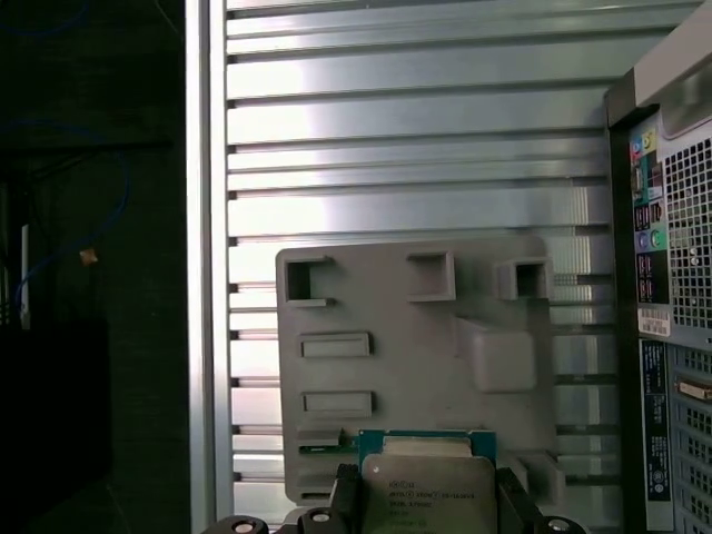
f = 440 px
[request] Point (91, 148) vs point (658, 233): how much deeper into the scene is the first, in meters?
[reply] In this image, point (91, 148) is behind point (658, 233) by roughly 1.031 m.
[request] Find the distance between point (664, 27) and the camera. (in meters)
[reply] Along the camera's viewing axis, point (664, 27) is 0.345 m out.
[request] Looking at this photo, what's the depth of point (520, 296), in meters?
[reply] In this image, the depth of point (520, 296) is roughly 0.338 m.
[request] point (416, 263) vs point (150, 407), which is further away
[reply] Of the two, point (416, 263) and point (150, 407), the farther is point (150, 407).
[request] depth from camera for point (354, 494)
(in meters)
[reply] Seen from the camera, point (354, 494) lies at a depth of 0.133 m.
